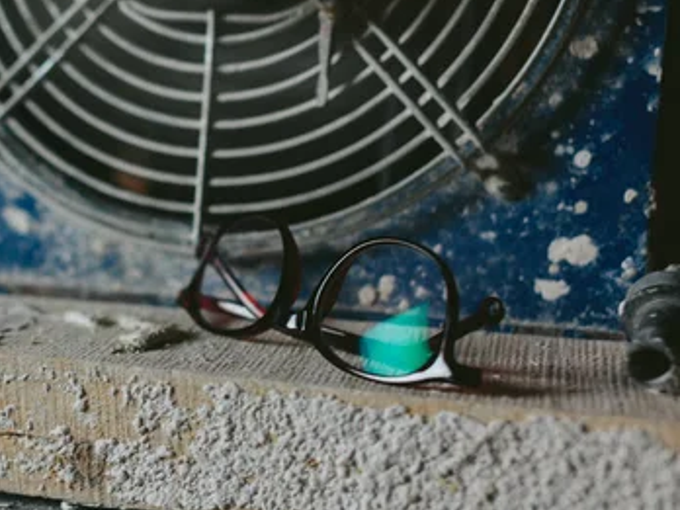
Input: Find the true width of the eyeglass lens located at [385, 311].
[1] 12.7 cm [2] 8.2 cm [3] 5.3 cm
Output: [3] 5.3 cm
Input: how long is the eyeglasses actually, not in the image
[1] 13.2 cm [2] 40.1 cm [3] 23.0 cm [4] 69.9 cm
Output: [1] 13.2 cm
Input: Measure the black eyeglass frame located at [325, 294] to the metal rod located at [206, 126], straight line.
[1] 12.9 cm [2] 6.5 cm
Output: [1] 12.9 cm
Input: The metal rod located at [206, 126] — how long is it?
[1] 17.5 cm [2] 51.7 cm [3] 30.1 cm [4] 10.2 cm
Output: [4] 10.2 cm
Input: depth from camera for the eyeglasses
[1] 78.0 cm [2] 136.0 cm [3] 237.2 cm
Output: [1] 78.0 cm
